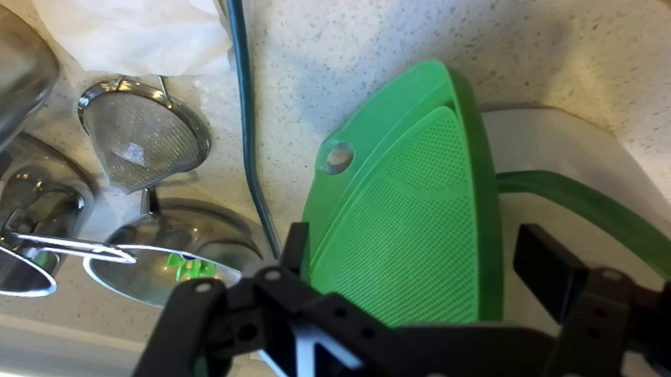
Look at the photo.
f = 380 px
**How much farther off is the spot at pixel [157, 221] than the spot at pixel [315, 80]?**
130 millimeters

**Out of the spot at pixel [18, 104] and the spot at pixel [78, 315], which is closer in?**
the spot at pixel [18, 104]

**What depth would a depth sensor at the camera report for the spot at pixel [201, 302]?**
100 millimeters

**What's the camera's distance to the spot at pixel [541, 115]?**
247 millimeters

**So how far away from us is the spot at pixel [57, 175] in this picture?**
362 millimeters

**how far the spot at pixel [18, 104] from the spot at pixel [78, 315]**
375 millimeters

